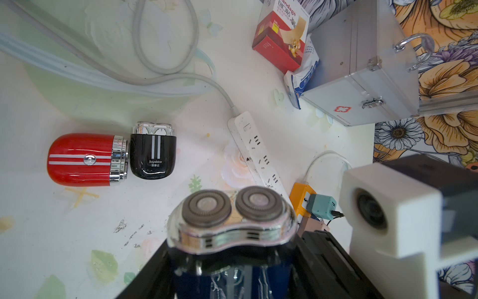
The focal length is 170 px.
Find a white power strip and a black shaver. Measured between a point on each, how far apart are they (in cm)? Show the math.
White power strip: at (241, 125), depth ≈ 29.7 cm
Black shaver: at (153, 137), depth ≈ 21.4 cm
Difference in the image plane ≈ 11.8 cm
Depth difference = 29.7 - 21.4 = 8.3 cm
Distance = √(difference in the image plane² + depth difference²) = √(11.8² + 8.3²) = 14.4 cm
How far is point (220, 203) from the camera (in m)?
0.068
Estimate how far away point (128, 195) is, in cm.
22.5
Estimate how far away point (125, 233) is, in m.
0.221
